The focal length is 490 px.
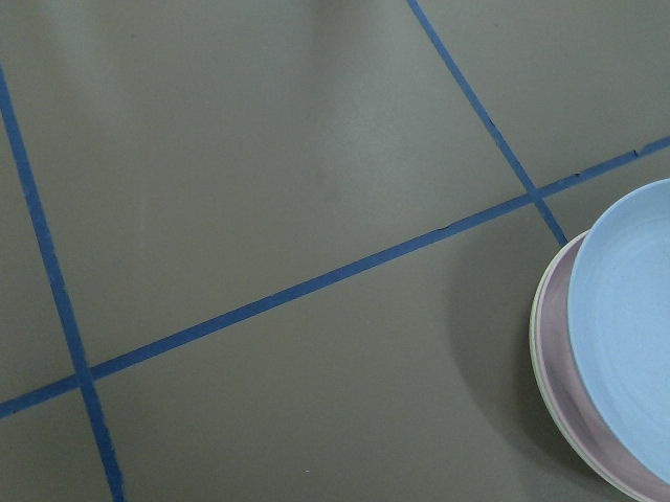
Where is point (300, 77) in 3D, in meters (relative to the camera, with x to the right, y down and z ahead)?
(-0.032, -0.165, 0.457)

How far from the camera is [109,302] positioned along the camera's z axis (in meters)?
0.369

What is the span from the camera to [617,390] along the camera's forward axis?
370mm

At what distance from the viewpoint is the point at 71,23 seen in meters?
0.447

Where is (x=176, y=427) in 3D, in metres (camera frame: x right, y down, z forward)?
(-0.113, 0.123, 0.346)

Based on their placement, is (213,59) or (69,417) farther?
(213,59)

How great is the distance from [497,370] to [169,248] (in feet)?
0.914

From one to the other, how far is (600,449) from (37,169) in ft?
1.599

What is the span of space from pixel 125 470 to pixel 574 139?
476 millimetres

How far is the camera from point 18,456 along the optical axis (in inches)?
12.94

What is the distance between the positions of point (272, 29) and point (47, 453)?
15.91 inches

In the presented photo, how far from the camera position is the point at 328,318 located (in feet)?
1.262

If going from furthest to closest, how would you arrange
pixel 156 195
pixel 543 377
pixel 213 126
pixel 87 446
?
pixel 213 126 → pixel 156 195 → pixel 543 377 → pixel 87 446

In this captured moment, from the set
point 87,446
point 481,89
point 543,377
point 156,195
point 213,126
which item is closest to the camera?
point 87,446

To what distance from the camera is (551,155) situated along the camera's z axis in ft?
1.512

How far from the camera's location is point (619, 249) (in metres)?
0.386

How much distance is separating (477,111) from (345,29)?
15.3cm

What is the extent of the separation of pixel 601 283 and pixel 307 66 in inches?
12.63

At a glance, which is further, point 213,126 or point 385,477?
point 213,126

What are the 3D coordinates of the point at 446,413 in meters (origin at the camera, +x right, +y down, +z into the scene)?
(0.084, 0.122, 0.371)

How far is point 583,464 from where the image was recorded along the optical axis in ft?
1.211

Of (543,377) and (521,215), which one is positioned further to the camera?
(521,215)

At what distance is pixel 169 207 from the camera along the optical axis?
39.9cm
